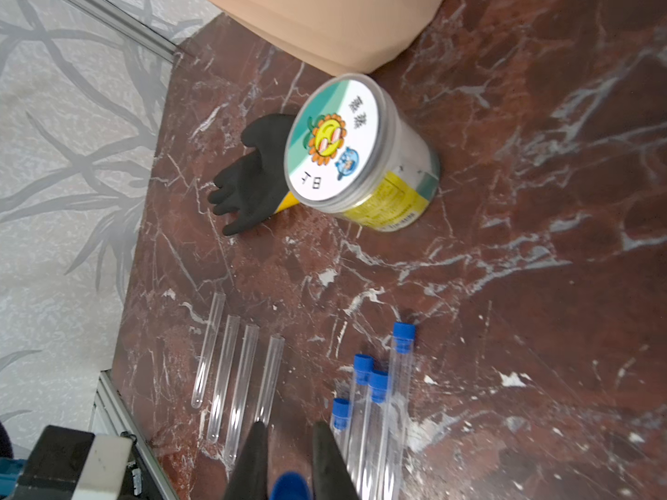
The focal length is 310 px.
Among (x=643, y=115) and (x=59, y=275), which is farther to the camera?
(x=59, y=275)

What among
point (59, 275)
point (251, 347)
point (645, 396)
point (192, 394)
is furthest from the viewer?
point (59, 275)

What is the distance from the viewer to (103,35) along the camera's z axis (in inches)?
23.03

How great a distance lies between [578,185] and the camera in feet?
0.670

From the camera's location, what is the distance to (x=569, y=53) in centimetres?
21.7

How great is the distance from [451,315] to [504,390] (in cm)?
5.0

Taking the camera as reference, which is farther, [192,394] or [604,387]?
[192,394]

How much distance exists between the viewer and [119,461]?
14.9 cm

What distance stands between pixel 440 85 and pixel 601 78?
95 millimetres

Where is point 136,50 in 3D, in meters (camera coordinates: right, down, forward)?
(-0.434, -0.408, 0.632)

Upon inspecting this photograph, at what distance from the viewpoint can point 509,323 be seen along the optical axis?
0.698 ft

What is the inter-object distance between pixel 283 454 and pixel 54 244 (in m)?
0.620

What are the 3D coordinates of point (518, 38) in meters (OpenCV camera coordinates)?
(0.122, -0.133, 0.235)

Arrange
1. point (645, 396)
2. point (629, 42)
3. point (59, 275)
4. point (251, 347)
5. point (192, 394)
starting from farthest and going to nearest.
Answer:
point (59, 275)
point (192, 394)
point (251, 347)
point (629, 42)
point (645, 396)

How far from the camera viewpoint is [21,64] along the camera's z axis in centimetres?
49.5

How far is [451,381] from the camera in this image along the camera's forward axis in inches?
8.89

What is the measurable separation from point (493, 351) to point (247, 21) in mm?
277

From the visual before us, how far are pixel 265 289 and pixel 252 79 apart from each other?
0.284 m

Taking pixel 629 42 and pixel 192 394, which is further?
pixel 192 394

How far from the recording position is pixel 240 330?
1.212ft

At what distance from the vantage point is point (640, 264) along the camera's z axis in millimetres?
185

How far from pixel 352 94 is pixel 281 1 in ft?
0.267

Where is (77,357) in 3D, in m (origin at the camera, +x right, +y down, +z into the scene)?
(-0.578, 0.227, 0.619)
